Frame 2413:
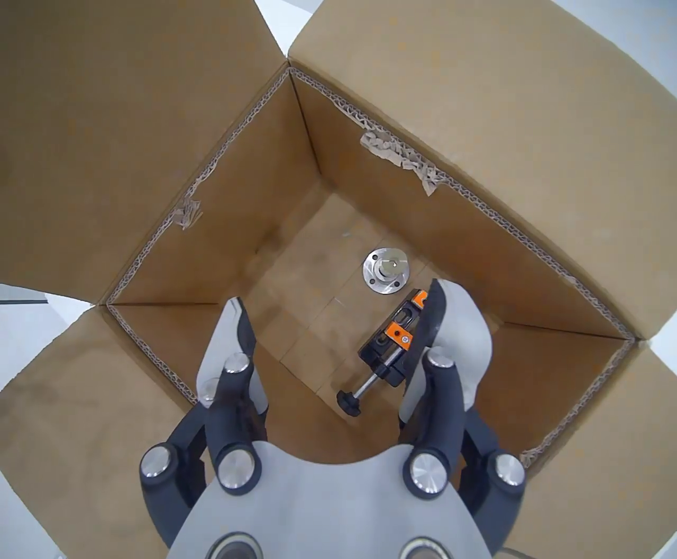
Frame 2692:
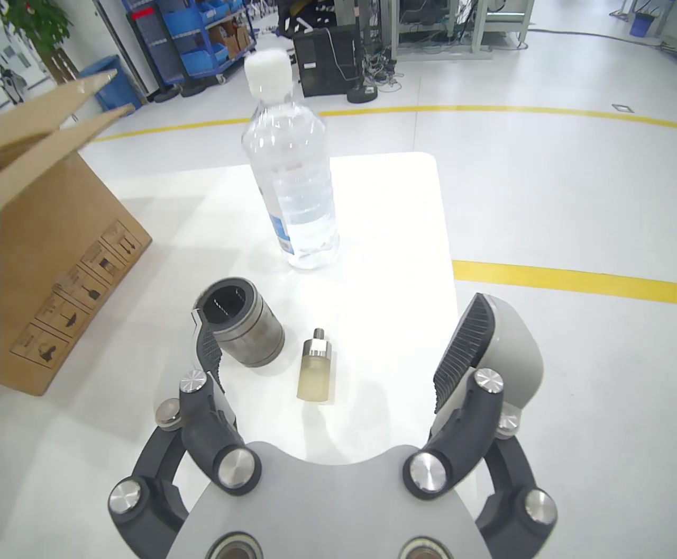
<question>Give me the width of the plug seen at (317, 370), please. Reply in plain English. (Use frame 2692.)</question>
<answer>About 2.4 cm.</answer>
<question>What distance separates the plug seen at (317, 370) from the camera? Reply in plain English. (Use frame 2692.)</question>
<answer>Approximately 20.7 cm.</answer>
